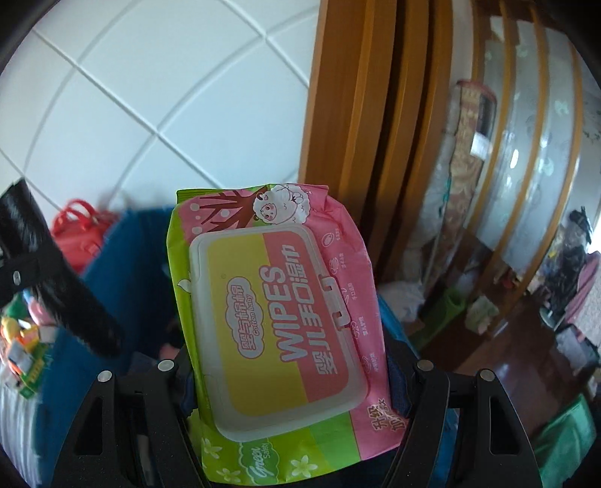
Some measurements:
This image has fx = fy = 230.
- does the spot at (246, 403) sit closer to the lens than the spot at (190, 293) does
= Yes.
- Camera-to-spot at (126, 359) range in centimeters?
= 26.6
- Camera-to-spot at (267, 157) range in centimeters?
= 66.2
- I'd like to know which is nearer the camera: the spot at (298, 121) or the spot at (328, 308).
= spot at (328, 308)
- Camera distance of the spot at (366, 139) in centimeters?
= 56.8
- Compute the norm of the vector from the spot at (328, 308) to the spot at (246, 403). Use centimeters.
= 4.9
